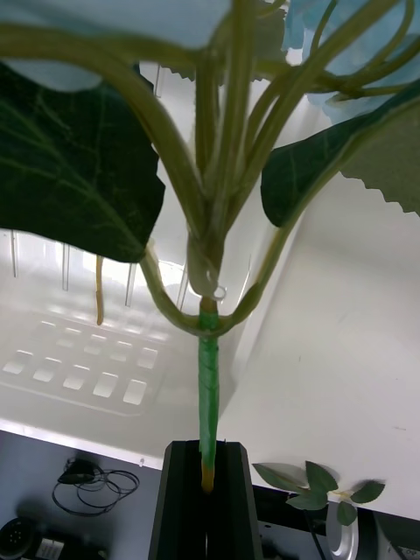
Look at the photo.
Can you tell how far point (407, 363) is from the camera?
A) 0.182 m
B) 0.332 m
B

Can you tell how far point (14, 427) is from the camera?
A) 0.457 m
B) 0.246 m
B

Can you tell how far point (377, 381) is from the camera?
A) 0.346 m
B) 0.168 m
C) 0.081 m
A

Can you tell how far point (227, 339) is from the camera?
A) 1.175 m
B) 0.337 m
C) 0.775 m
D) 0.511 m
B

